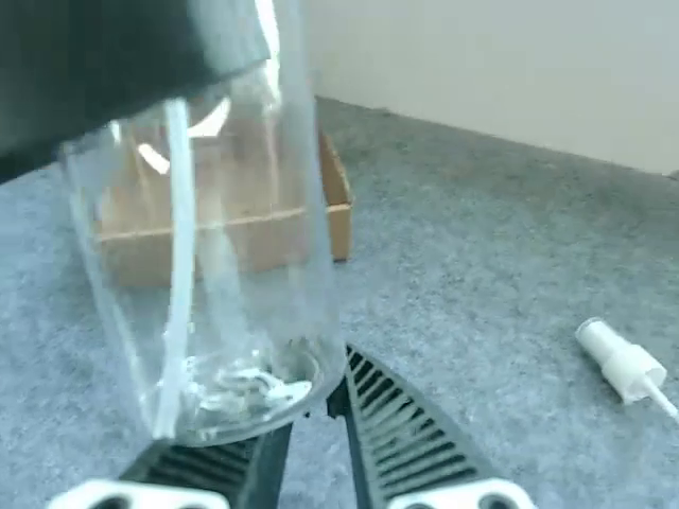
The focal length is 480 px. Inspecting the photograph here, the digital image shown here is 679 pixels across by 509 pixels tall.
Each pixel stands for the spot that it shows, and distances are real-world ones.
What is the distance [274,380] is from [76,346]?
0.23m

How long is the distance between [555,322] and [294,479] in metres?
0.17

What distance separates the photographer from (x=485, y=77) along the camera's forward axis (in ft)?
1.42

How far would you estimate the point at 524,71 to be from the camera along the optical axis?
1.349ft

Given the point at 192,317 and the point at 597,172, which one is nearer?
the point at 192,317

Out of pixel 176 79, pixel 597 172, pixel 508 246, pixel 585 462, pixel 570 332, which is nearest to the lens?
pixel 176 79

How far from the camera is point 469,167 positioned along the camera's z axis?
1.357ft

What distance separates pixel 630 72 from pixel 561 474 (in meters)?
0.32

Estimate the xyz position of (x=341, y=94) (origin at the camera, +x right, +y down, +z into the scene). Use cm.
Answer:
(-1.2, -17.4, 52.1)

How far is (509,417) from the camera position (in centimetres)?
22.8

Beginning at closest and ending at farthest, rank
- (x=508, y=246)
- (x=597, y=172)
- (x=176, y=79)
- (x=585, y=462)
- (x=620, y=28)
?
(x=176, y=79) → (x=585, y=462) → (x=508, y=246) → (x=620, y=28) → (x=597, y=172)

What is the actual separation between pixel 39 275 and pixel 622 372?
344mm

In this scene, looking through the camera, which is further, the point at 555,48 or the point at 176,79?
the point at 555,48

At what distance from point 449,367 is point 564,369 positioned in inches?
2.34

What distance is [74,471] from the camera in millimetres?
210

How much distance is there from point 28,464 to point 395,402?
201 mm

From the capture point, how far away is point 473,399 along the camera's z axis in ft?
0.77

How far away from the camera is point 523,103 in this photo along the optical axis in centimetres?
42.6

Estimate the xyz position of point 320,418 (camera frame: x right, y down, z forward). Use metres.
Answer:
(-0.015, 0.078, 0.229)

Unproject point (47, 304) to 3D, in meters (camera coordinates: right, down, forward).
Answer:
(-0.185, 0.030, 0.290)

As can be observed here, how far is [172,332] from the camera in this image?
7.7 cm

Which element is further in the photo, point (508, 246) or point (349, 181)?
point (349, 181)

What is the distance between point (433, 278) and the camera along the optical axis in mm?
305
